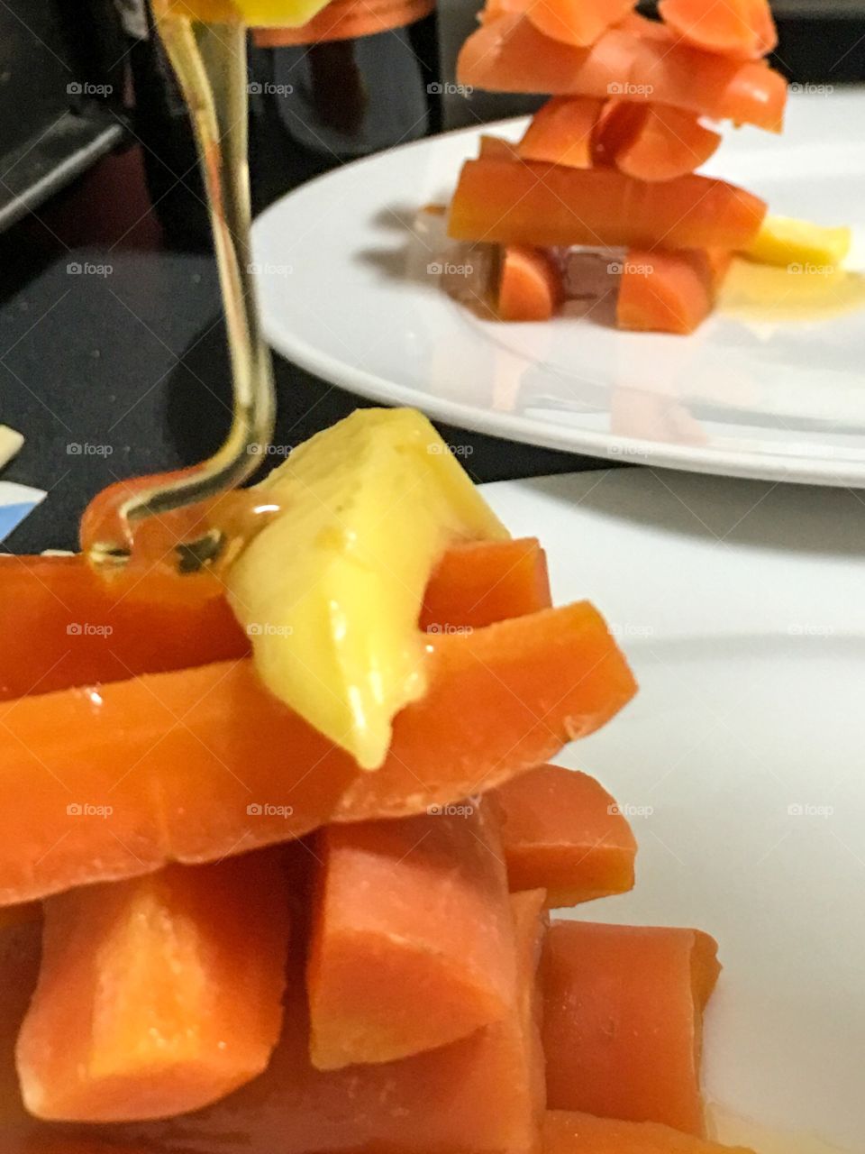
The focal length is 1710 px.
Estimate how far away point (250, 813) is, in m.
0.193
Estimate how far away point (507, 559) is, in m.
0.204
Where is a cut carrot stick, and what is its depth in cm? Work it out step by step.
Position in the image: (623, 70)
Endpoints: (461, 50), (785, 94)
Size in pixels = √((785 − 461)² + (94 − 50)²) = 327 px
Actual size ≈ 7.2 cm
Distance = focal length × actual size / size in pixels = 1710 × 7.2 / 327 = 37.7 cm
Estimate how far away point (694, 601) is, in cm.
26.7
